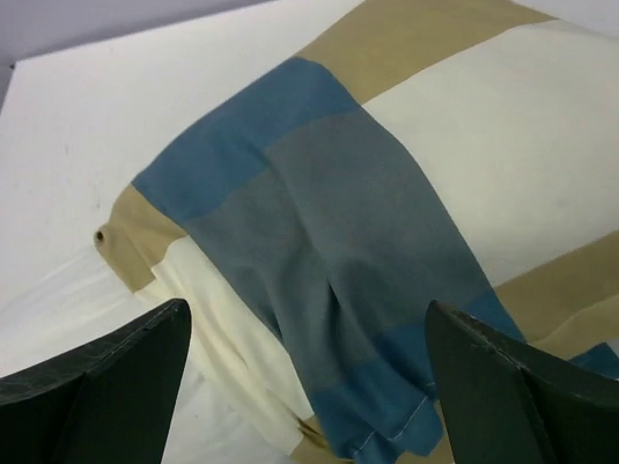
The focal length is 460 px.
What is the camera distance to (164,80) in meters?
0.619

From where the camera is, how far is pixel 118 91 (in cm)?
65.2

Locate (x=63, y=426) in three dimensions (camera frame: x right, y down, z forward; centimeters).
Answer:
(-4.1, 3.2, 7.0)

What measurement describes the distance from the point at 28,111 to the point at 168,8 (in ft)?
1.022

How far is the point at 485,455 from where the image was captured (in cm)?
8.9

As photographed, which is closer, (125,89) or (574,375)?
(574,375)

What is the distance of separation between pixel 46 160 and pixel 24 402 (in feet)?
2.366

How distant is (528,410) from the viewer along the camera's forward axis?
72 mm

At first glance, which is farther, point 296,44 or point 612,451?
point 296,44

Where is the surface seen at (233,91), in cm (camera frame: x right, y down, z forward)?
(-9.7, -17.5, 56.0)

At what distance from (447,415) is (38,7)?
2.625ft

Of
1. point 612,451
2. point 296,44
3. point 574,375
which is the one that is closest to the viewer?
point 612,451

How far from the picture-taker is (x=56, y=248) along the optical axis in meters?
0.602

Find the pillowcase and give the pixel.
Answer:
(333, 234)

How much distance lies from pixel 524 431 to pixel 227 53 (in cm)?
59.5

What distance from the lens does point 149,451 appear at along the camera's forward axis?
4.19 inches

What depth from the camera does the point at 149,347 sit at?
108mm

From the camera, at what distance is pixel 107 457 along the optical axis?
0.085 metres
